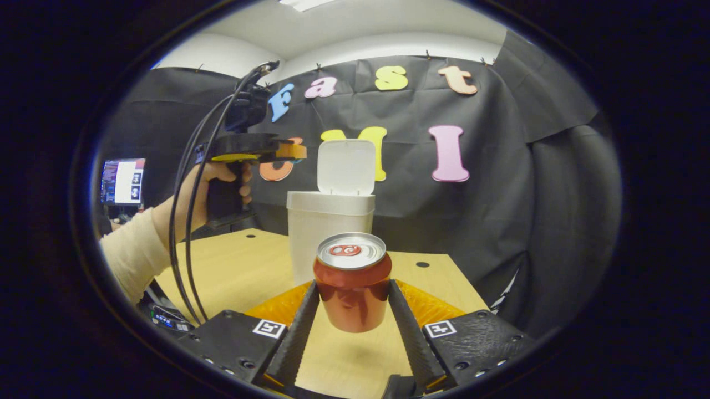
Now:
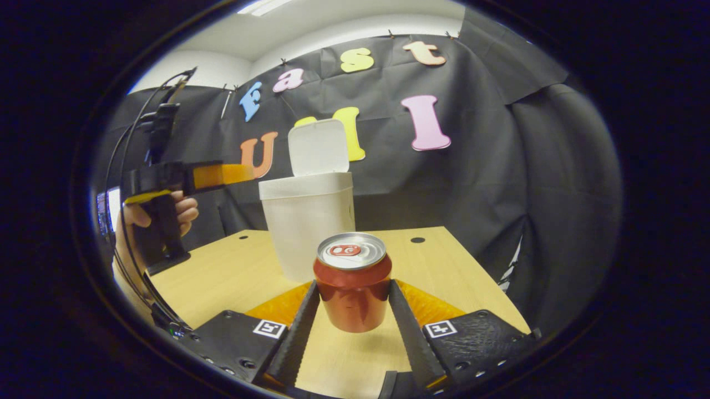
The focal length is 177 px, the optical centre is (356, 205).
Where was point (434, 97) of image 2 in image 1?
[460, 129]
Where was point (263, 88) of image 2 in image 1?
[294, 91]
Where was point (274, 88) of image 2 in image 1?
[305, 94]
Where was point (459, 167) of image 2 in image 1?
[472, 201]
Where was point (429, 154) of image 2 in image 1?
[446, 185]
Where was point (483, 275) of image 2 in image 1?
[479, 301]
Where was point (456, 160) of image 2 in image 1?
[470, 193]
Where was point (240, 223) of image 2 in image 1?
[249, 222]
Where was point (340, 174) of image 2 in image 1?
[368, 198]
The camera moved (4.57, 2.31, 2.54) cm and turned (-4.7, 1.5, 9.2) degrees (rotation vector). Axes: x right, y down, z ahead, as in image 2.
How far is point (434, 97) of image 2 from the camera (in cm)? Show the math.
Match in image 1: (460, 129)
Lens distortion: too large to triangulate
Depth: about 58.9 cm
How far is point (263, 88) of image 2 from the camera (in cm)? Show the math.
Match in image 1: (294, 91)
Lens distortion: too large to triangulate
Depth: about 84.2 cm
